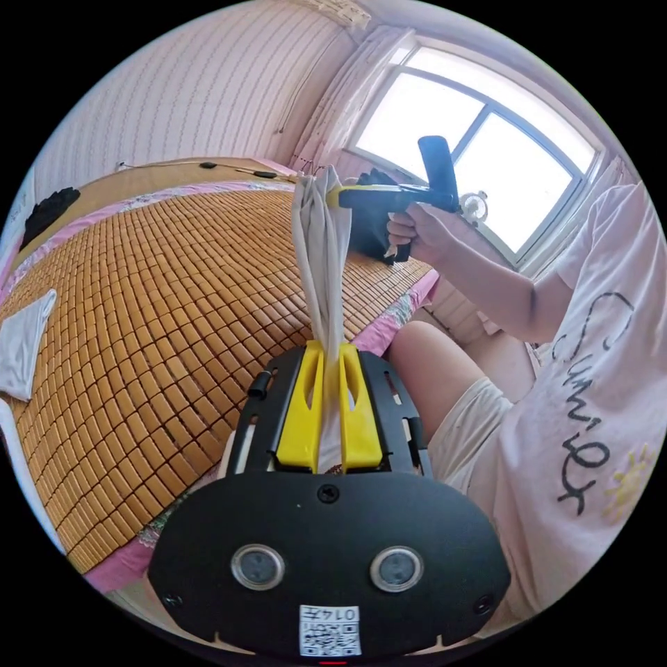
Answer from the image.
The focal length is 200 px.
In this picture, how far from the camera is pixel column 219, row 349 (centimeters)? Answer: 27.0 centimeters.
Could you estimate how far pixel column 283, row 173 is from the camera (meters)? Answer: 1.118 meters.
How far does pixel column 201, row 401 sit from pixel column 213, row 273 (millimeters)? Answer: 268 millimeters.
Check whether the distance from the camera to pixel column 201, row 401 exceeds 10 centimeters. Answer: Yes.
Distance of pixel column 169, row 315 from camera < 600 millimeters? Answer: Yes.
